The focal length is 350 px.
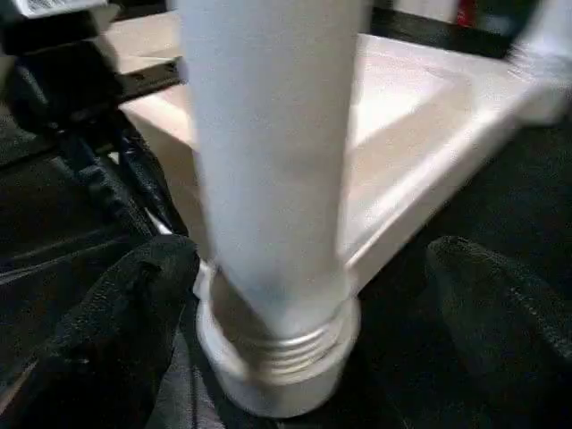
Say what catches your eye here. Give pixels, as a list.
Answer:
- corner leg (268,179)

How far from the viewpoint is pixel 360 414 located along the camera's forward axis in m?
0.151
